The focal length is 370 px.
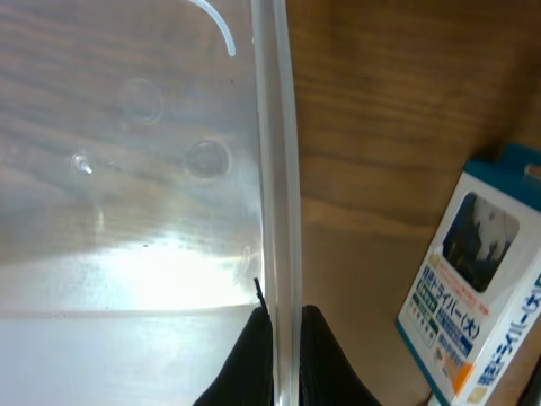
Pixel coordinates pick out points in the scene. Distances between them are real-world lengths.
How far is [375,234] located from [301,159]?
0.07 meters

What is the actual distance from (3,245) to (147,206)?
8.9cm

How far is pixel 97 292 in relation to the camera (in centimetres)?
24.0

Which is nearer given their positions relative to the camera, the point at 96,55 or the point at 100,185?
the point at 96,55

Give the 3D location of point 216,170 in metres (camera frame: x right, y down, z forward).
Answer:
(-0.031, -0.019, 0.216)

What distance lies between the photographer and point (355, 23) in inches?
7.62

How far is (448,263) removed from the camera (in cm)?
22.4

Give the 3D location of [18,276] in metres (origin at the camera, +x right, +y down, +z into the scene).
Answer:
(-0.157, 0.046, 0.232)

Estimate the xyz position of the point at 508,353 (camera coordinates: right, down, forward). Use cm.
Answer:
(12.4, 7.9, 18.6)

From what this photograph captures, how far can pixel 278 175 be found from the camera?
20.5cm

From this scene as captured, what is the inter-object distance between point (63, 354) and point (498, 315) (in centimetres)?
27.3

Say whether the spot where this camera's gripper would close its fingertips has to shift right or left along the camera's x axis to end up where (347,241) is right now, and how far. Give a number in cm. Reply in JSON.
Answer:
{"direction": "right", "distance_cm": 4.9}

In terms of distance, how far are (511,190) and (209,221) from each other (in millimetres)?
171

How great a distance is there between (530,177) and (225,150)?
17.0cm

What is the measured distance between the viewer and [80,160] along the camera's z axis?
208 mm

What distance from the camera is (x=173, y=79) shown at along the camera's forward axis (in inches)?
7.74

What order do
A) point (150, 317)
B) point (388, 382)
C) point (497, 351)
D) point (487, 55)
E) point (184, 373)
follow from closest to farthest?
1. point (497, 351)
2. point (487, 55)
3. point (150, 317)
4. point (184, 373)
5. point (388, 382)

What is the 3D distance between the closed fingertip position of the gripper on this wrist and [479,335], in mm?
145

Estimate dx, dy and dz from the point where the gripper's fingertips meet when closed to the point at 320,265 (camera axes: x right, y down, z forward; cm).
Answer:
(3.1, 0.8, 15.2)

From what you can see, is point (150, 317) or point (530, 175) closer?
point (530, 175)

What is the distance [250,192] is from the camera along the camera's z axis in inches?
8.63

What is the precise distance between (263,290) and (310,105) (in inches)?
4.86

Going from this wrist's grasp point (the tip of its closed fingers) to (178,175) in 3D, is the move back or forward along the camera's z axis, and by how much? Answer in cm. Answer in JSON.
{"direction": "forward", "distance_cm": 12.1}

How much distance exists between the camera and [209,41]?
0.19 m

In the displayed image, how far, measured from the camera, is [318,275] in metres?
0.25

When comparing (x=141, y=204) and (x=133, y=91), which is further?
(x=141, y=204)

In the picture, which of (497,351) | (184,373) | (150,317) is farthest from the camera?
(184,373)
